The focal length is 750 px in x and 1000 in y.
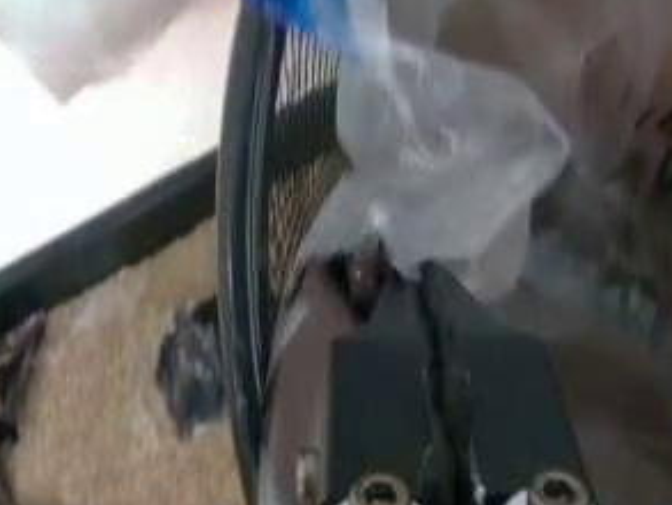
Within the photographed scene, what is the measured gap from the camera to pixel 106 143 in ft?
1.44

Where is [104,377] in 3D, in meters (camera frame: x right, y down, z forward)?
(-0.155, 0.064, 0.502)

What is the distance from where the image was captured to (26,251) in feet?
1.54

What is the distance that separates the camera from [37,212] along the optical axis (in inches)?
17.66

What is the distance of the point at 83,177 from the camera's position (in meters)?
0.45

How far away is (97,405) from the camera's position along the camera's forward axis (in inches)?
19.57

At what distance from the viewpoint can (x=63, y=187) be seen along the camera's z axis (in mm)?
445

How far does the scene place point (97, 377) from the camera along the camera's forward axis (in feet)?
1.65

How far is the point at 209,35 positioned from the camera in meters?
0.41

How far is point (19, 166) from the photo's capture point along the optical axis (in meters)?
0.41
